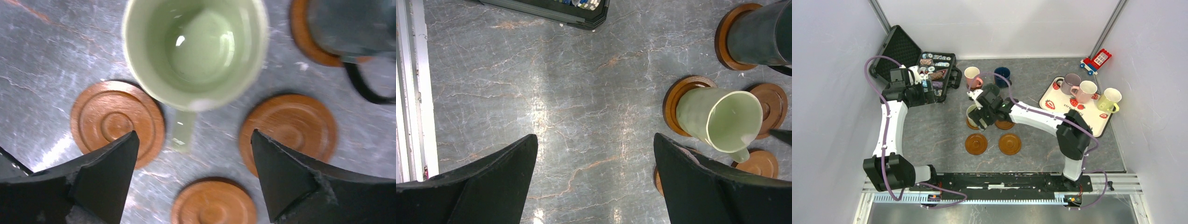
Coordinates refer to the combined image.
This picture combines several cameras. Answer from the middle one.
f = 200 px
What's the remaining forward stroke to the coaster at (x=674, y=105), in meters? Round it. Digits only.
0.15
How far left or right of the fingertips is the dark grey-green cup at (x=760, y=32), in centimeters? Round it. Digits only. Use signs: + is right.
+23
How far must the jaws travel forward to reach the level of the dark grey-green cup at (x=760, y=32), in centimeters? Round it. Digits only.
18
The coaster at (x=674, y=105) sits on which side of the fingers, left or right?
right
